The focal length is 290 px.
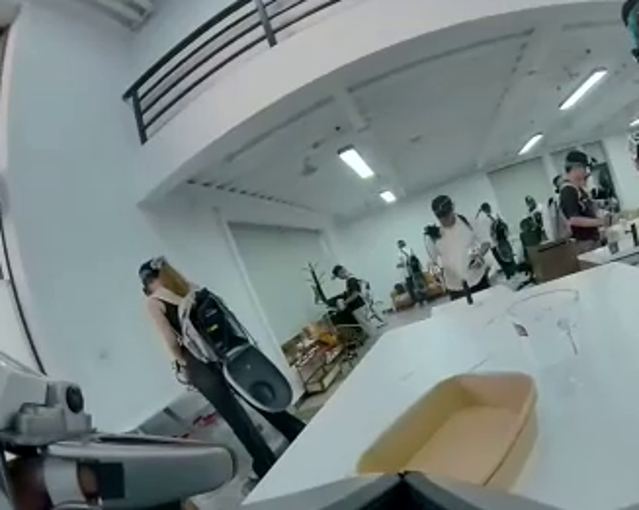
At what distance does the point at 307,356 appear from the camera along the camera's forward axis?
4.043 metres

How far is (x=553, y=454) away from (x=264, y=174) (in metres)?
4.222

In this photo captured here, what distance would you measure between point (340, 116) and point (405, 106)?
81.4cm

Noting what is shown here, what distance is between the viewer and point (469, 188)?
16.545 feet

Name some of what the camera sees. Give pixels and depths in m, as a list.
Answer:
- container [456, 430]: 0.240 m

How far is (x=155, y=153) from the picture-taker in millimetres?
2769

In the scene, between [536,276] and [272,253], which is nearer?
[536,276]

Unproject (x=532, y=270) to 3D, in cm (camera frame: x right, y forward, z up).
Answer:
(314.4, 371.4, -8.6)

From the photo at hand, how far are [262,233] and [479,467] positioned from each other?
4.766 metres

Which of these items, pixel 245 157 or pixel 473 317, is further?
pixel 245 157

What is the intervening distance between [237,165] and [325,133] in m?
1.047

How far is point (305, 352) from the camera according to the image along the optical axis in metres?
4.109

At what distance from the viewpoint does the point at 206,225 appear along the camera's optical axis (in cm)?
366.9

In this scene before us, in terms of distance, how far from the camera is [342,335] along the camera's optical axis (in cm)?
442.8

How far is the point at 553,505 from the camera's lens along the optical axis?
106 mm

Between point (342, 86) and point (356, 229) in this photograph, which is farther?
point (356, 229)

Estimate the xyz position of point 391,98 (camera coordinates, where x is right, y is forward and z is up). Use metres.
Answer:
(0.699, 3.171, 1.745)

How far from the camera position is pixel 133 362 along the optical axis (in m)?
2.180
